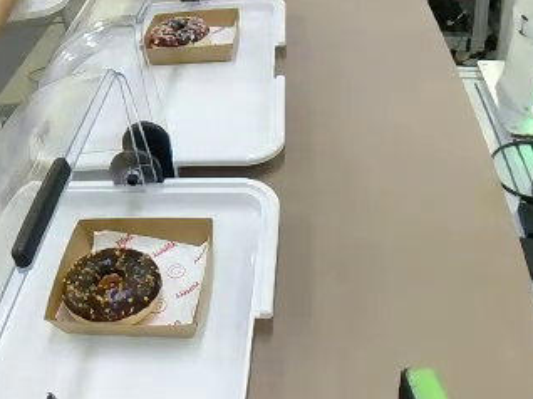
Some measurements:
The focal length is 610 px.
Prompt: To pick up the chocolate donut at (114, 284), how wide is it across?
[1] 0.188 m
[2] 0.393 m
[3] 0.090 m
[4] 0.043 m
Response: 3

